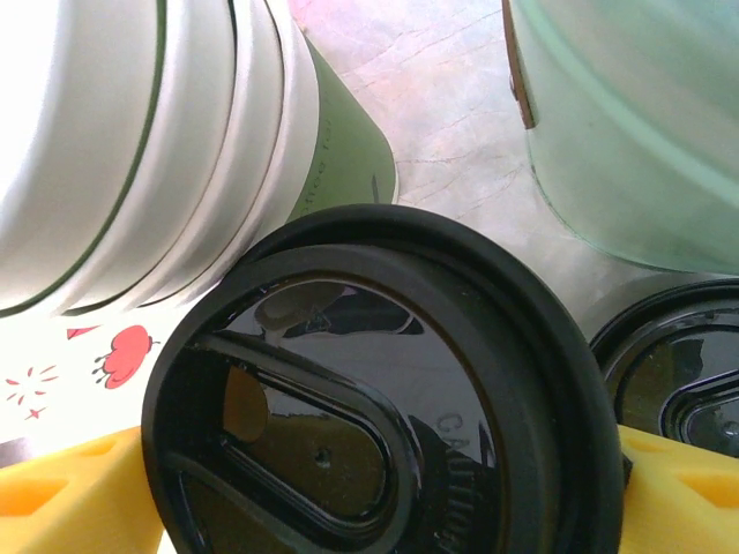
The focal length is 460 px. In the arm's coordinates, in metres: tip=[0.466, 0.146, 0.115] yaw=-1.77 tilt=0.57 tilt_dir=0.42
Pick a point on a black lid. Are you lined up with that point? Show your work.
Black lid: pixel (381, 392)
Where the gripper would land: (371, 449)
Offset right in the image ≈ 0.009 m
Offset up in the image ≈ 0.016 m
Image right, in the arm's axes = (cos(yaw), sin(yaw)) = (cos(-1.77), sin(-1.77)) = (-0.198, -0.980)
Image up, in the arm's axes = (-sin(yaw), cos(yaw)) = (0.980, -0.198)
Move = offset right · image right + offset up · image up = 0.009 · (-0.198, -0.980) + 0.016 · (0.980, -0.198) = (0.014, -0.012) m
New position = tip + move = (0.466, 0.146) + (0.014, -0.012) = (0.480, 0.134) m
Distance to move = √(0.014² + (-0.012)²) = 0.018 m
Lined up (within 0.02 m)? 0.018 < 0.02, so yes
